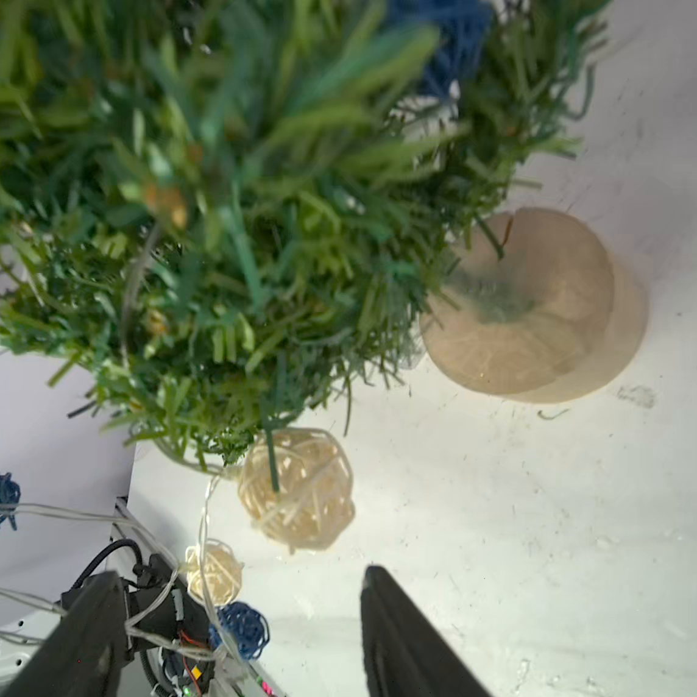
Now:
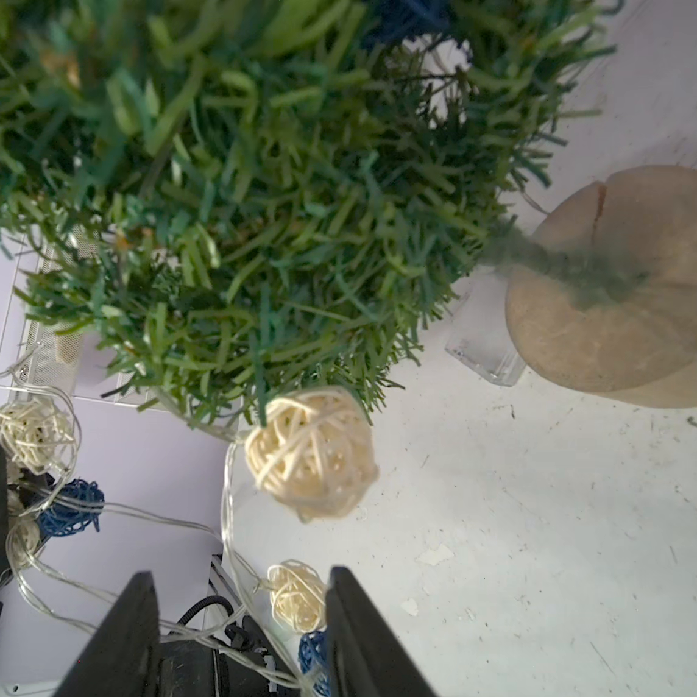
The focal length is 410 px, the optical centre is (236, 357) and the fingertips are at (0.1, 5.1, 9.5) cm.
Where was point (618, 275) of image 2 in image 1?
[515, 302]
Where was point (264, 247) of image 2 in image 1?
[289, 325]
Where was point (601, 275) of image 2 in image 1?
[502, 299]
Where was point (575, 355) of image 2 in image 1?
[472, 360]
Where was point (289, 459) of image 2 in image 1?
[292, 508]
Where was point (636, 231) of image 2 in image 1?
[532, 265]
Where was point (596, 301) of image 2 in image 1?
[493, 318]
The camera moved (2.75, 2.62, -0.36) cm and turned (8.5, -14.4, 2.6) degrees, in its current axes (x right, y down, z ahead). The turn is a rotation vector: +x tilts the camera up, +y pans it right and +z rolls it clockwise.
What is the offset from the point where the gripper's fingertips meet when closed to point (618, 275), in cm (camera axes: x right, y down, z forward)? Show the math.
Match in image 1: (515, 302)
Lens distortion: small
Without the rotation = (515, 302) rotated by (-8.5, 14.4, -2.6) degrees = (694, 339)
Disparity in x = 694 - 618 = 76 px
Pixels from centre = 694 - 236 = 458 px
Depth = (focal length * move right - pixels from centre * move ahead) / disparity = (410 * 2.75 - 458 * (-0.36)) / 76 = (1127.5 - (-164.88)) / 76 = 1292.38 / 76 = 17.0 cm
Right of the camera: about 15.8 cm
Down from the camera: about -3.2 cm
From the fingertips = (right, down, depth) - fingertips = (15.8, -3.2, 17.0) - (0.1, 5.1, 9.5) = (15.7, -8.3, 7.5) cm
Is that point where the fingertips would close? no
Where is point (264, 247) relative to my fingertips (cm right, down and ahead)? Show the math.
Match in image 1: (289, 325)
Lens distortion: small
Without the rotation = (289, 325) rotated by (-8.5, 14.4, -2.6) degrees = (400, 381)
Disparity in x = 400 - 264 = 136 px
Pixels from centre = 400 - 236 = 164 px
Depth = (focal length * move right - pixels from centre * move ahead) / disparity = (410 * 2.75 - 164 * (-0.36)) / 136 = (1127.5 - (-59.04)) / 136 = 1186.54 / 136 = 8.7 cm
Right of the camera = (x - centre x) * depth / focal length = (264 - 236) * 8.7 / 410 = 0.6 cm
Down from the camera = (y - centre y) * depth / focal length = (247 - 357) * 8.7 / 410 = -2.3 cm
From the fingertips = (right, down, depth) - fingertips = (0.6, -2.3, 8.7) - (0.1, 5.1, 9.5) = (0.5, -7.4, -0.8) cm
Is that point where the fingertips would close? no
